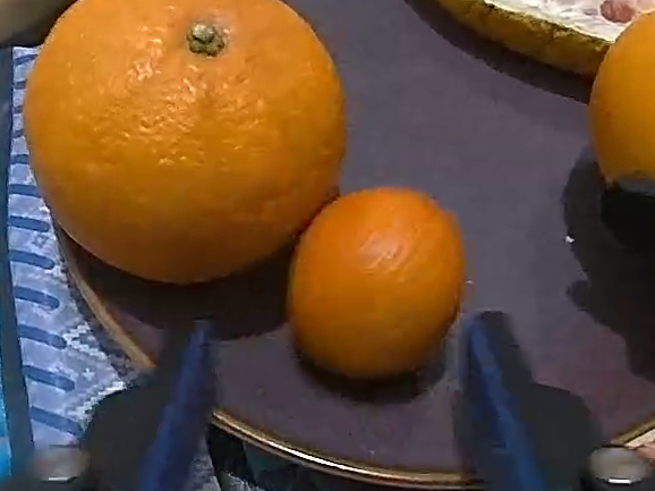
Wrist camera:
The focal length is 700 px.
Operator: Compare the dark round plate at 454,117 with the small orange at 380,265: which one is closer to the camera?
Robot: Depth-wise, of the dark round plate at 454,117 and the small orange at 380,265, the nearer is the small orange.
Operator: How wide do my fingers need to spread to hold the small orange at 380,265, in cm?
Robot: The small orange at 380,265 has a width of 3.2 centimeters.
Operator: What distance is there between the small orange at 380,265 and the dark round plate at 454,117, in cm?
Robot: distance from the small orange at 380,265 to the dark round plate at 454,117 is roughly 7.8 centimeters
